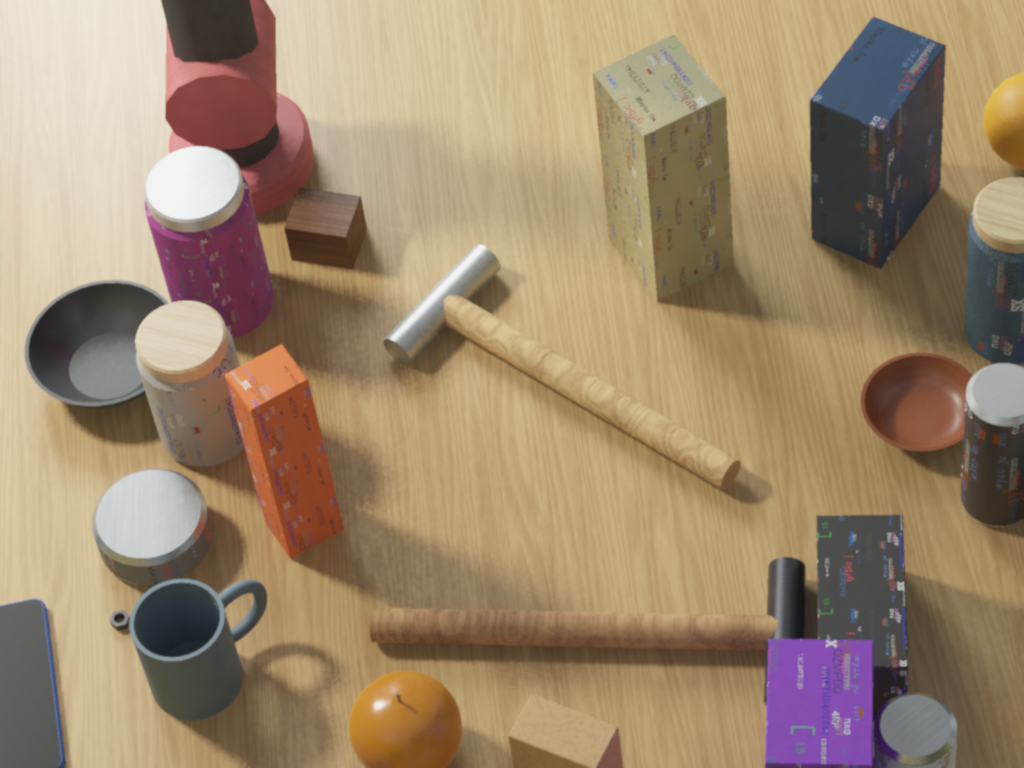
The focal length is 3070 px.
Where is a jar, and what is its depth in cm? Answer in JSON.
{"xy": [190, 382], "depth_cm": 221.1}
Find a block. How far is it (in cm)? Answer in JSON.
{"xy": [325, 228], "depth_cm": 236.9}
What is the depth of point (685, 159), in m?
2.237
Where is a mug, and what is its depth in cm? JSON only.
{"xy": [192, 644], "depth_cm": 220.1}
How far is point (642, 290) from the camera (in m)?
2.358
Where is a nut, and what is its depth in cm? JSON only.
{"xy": [116, 617], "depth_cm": 222.1}
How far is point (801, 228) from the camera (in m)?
2.380
